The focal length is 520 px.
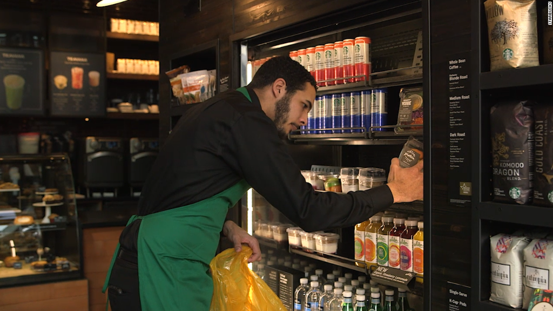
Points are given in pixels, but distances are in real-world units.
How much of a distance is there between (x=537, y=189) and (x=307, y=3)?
4.55 feet

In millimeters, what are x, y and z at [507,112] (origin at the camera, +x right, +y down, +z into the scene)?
(732, -137, 1629)

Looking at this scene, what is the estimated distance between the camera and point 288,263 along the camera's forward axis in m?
3.11

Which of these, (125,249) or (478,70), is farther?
(125,249)

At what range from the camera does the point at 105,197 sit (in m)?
6.29

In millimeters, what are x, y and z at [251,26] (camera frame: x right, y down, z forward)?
(-137, -718, 2871)

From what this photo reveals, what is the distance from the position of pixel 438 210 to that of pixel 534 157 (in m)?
0.38

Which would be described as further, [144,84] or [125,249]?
[144,84]

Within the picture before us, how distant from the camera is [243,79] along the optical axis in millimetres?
3020

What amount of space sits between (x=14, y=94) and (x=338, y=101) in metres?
4.79

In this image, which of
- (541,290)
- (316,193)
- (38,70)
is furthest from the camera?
(38,70)

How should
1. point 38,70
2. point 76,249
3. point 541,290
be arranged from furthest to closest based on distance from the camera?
point 38,70 > point 76,249 > point 541,290

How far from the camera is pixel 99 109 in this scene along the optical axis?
255 inches

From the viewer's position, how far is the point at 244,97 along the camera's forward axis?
1987mm

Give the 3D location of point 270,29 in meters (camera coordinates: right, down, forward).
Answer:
(-0.03, -0.66, 2.70)

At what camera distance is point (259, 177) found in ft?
5.95

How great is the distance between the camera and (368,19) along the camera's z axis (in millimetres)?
2254

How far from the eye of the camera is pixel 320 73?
105 inches

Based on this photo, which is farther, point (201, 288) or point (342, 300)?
point (342, 300)

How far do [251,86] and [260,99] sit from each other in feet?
0.26

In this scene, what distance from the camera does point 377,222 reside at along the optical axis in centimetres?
249

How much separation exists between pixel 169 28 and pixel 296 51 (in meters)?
1.35

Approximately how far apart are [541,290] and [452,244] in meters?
0.34
